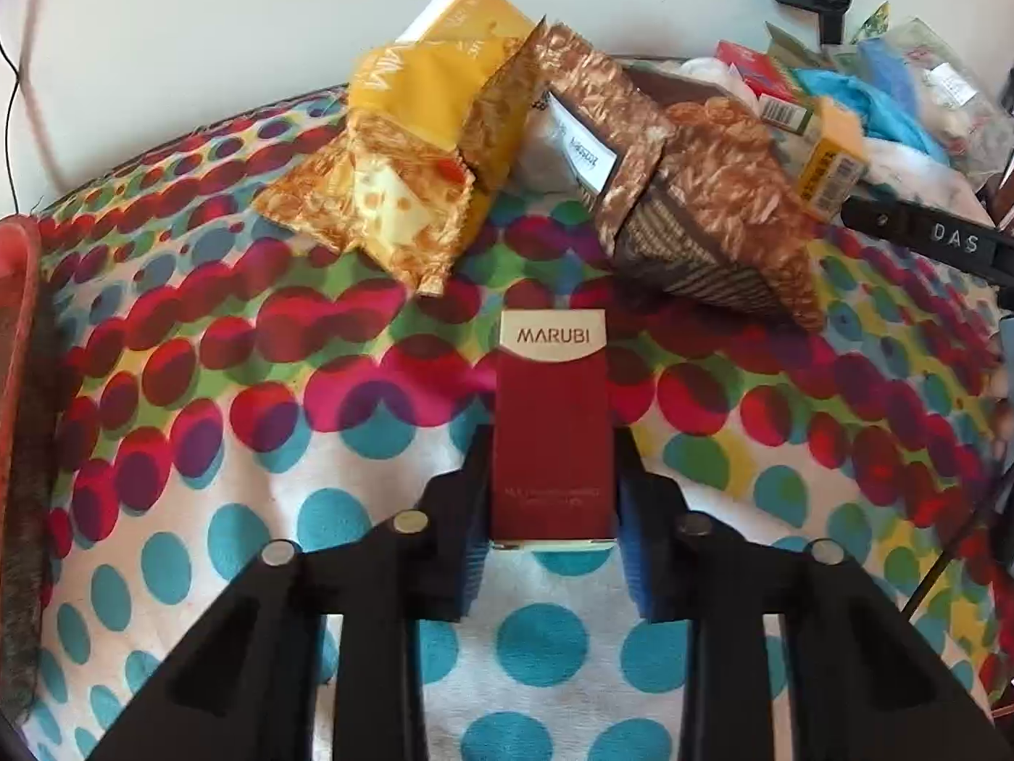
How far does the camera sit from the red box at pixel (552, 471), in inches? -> Approx. 3.8 in.
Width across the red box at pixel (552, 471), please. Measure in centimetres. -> Approx. 2.7 cm.
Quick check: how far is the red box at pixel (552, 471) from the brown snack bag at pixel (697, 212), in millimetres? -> Approx. 71 mm.
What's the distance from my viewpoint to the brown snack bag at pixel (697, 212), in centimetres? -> Approx. 10.5 cm.
